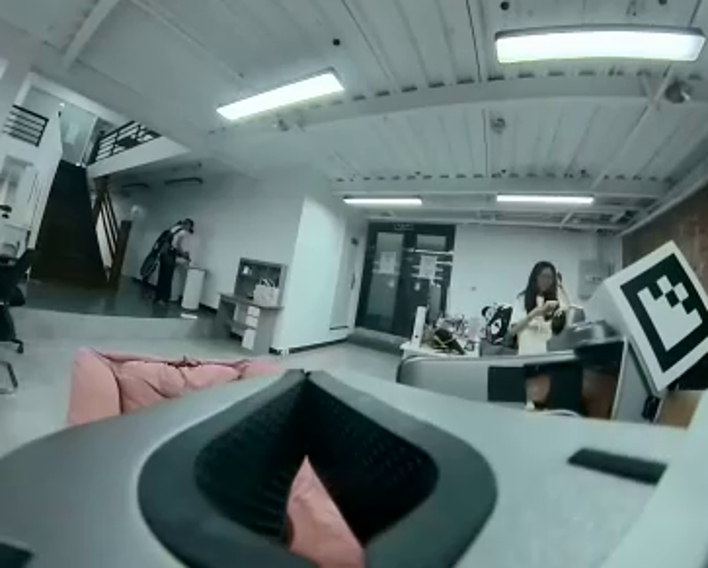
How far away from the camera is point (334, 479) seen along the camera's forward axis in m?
0.099

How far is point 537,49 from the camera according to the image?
117.6 cm

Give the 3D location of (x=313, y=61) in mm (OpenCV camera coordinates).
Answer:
(-279, -1778, 1924)

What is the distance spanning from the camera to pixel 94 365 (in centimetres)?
58.1

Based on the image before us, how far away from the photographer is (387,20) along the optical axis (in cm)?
147.8

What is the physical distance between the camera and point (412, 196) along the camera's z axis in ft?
13.870

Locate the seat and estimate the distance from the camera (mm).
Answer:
(143,377), 688 mm

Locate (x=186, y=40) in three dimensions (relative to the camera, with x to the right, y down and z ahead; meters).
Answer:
(-1.280, -1.905, 1.571)

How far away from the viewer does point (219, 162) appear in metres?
4.168

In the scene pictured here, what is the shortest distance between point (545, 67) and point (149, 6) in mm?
2900

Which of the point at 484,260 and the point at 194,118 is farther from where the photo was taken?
the point at 484,260

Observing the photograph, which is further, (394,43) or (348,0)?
(394,43)

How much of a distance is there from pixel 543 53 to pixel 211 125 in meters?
3.552

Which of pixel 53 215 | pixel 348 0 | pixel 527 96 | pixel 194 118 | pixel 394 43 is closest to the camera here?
pixel 348 0

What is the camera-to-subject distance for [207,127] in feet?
10.360

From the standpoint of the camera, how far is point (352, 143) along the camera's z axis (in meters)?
3.317

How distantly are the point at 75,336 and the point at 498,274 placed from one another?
6188 millimetres

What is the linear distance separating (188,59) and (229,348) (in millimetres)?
3479
